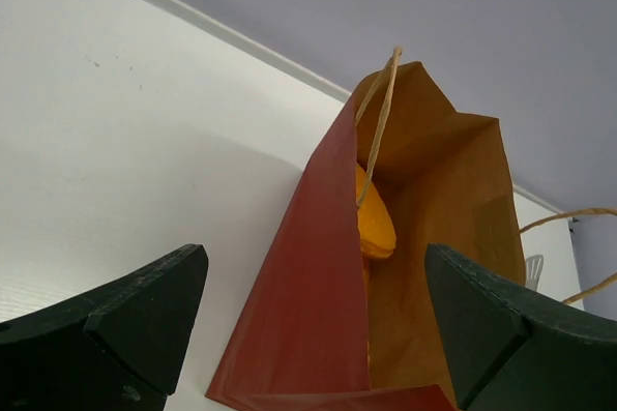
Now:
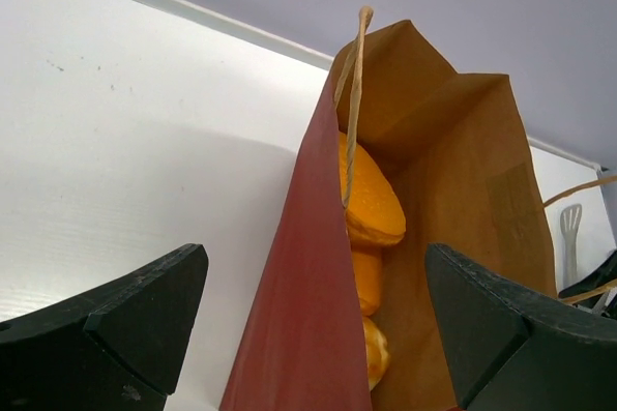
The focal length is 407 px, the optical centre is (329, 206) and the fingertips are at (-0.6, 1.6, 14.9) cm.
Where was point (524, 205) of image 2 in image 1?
[503, 231]
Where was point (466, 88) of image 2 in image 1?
[462, 126]
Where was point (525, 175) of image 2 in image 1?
[506, 205]
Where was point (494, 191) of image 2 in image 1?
[478, 217]
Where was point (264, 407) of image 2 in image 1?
[257, 386]
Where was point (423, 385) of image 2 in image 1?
[403, 380]
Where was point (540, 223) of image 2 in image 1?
[516, 246]
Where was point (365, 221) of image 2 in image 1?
[362, 233]
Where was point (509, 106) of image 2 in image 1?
[497, 145]
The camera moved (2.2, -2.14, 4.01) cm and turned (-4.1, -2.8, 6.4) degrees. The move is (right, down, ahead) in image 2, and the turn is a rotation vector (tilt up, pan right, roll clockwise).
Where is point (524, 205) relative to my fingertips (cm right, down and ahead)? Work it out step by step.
Same point in image 1: (503, 231)
Lens distortion: small
With the camera's turn undone = (503, 231) rotated by (4.1, 2.8, -6.4) degrees = (527, 181)
Parallax in y = 181 - 205 = -24 px
Pixels from centre = 181 - 206 = -25 px
Depth = (focal length × move down - pixels from centre × move ahead) / parallax = (407 × (-2.14) - (-25) × 4.01) / (-24) = (-870.98 - (-100.25)) / (-24) = -770.73 / (-24) = 32.1 cm
Right of the camera = (x - centre x) × depth / focal length = (524 - 329) × 32.1 / 407 = 15.4 cm
Down from the camera = (y - centre y) × depth / focal length = (205 - 206) × 32.1 / 407 = -0.1 cm
Offset = (right, down, depth) - fingertips = (15.4, -0.1, 32.1) - (-0.6, 1.6, 14.9) = (16.0, -1.7, 17.2) cm
If I closed now, would that point be between the fingertips? no
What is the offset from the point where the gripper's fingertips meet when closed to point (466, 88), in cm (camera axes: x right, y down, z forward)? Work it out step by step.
Same point in image 1: (462, 126)
Lens distortion: small
With the camera's turn undone = (462, 126) rotated by (4.1, 2.8, -6.4) degrees = (475, 78)
Parallax in y = 78 - 88 = -10 px
Pixels from centre = 78 - 206 = -128 px
Depth = (focal length × move down - pixels from centre × move ahead) / parallax = (407 × (-2.14) - (-128) × 4.01) / (-10) = (-870.98 - (-513.28)) / (-10) = -357.7 / (-10) = 35.8 cm
Right of the camera = (x - centre x) × depth / focal length = (466 - 329) × 35.8 / 407 = 12.1 cm
Down from the camera = (y - centre y) × depth / focal length = (88 - 206) × 35.8 / 407 = -10.4 cm
Offset = (right, down, depth) - fingertips = (12.1, -10.4, 35.8) - (-0.6, 1.6, 14.9) = (12.7, -12.0, 20.9) cm
If I closed now, would that point be between the fingertips? no
